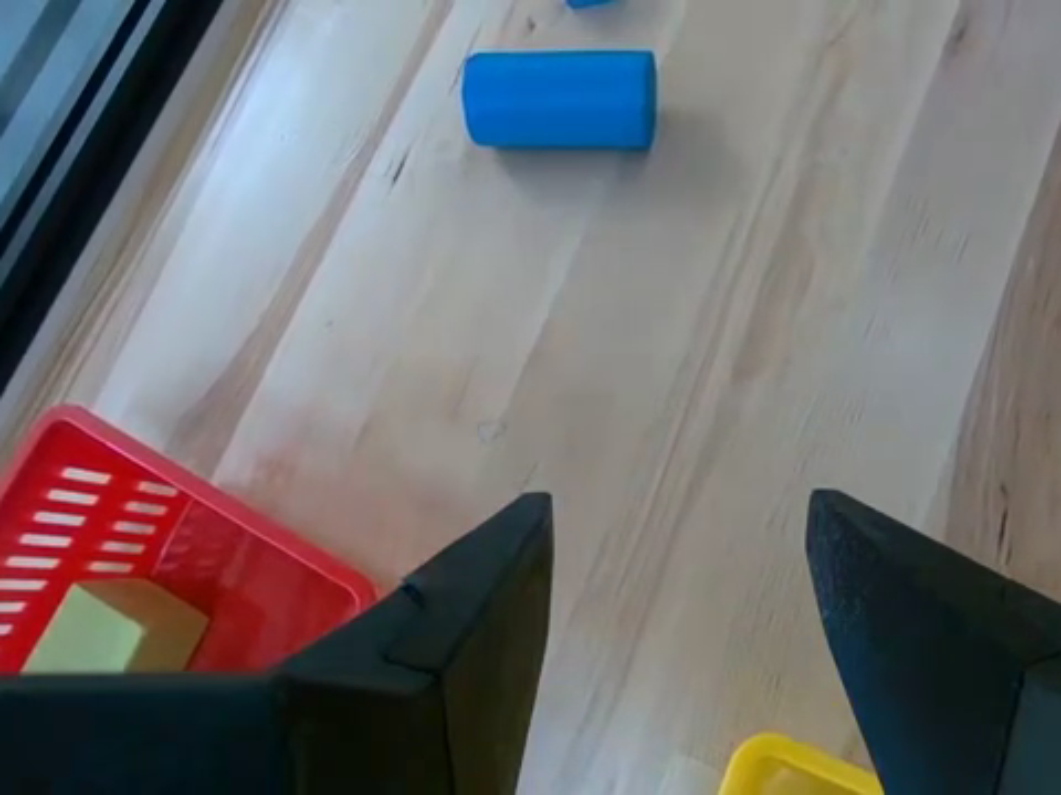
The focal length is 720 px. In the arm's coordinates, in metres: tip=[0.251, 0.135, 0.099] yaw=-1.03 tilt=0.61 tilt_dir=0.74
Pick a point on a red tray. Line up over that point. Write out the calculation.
Red tray: pixel (65, 562)
Going straight down, the gripper lands at: (712, 557)
Gap right in the image ≈ -0.194 m
Gap up in the image ≈ 0.000 m
Image right, in the arm's axes = (cos(yaw), sin(yaw)) = (cos(-1.03), sin(-1.03)) = (0.515, -0.857)
Image up, in the arm's axes = (-sin(yaw), cos(yaw)) = (0.857, 0.515)
Move = gap right × image right + gap up × image up = -0.194 × (0.515, -0.857) + 0.000 × (0.857, 0.515) = (-0.100, 0.166) m
New position = tip + move = (0.251, 0.135) + (-0.100, 0.166) = (0.151, 0.301) m
Distance to move = √((-0.100)² + 0.166²) = 0.194 m
Lined up to begin with (within 0.02 m)? 0.194 ≥ 0.02, so no
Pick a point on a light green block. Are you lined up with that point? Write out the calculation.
Light green block: pixel (91, 630)
Going straight down, the gripper lands at: (712, 557)
Gap right in the image ≈ -0.180 m
Gap up in the image ≈ -0.020 m
Image right, in the arm's axes = (cos(yaw), sin(yaw)) = (cos(-1.03), sin(-1.03)) = (0.515, -0.857)
Image up, in the arm's axes = (-sin(yaw), cos(yaw)) = (0.857, 0.515)
Move = gap right × image right + gap up × image up = -0.180 × (0.515, -0.857) + (-0.020) × (0.857, 0.515) = (-0.110, 0.144) m
New position = tip + move = (0.251, 0.135) + (-0.110, 0.144) = (0.141, 0.279) m
Distance to move = √((-0.110)² + 0.144²) = 0.181 m
Lined up (within 0.02 m)? 0.181 ≥ 0.02, so no
